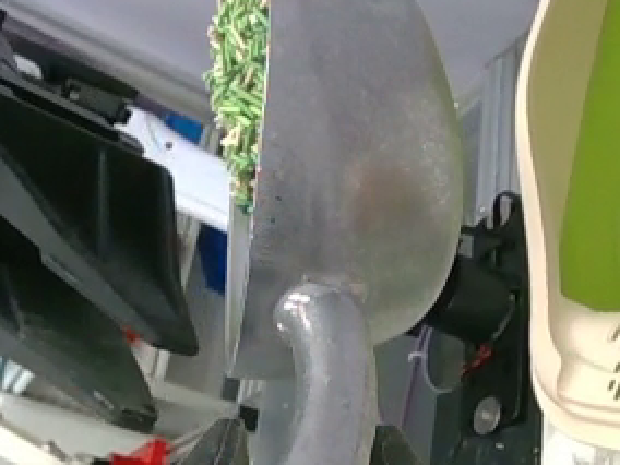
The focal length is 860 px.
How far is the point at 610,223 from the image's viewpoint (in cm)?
53.6

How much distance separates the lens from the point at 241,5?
166 millimetres

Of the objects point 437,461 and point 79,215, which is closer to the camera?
point 79,215

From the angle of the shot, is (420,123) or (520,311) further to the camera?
(520,311)

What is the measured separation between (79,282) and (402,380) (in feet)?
1.912

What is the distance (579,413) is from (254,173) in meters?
0.342

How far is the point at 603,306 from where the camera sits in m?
0.507

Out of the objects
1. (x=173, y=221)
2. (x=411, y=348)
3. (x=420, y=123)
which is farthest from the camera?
(x=411, y=348)

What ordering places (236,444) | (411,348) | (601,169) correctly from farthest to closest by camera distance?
(411,348), (601,169), (236,444)

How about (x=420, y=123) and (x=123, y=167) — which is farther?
(x=123, y=167)

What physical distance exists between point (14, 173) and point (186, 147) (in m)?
0.406

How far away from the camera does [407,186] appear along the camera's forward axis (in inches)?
5.93

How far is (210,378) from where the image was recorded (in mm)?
2427

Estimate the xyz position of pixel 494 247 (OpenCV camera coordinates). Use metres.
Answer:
(0.154, 0.013, 0.716)

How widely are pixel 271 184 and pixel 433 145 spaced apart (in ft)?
0.108

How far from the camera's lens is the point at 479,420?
0.652 meters

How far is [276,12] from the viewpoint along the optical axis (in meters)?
0.147

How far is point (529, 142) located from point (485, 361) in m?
0.234

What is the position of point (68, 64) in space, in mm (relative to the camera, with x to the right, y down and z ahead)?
(-173, -119, 640)

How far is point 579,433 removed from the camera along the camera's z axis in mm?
442

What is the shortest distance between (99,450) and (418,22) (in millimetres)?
2415

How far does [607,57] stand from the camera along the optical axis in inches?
22.39

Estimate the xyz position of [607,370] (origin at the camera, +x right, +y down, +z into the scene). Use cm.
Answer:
(15.3, 7.0, 43.0)
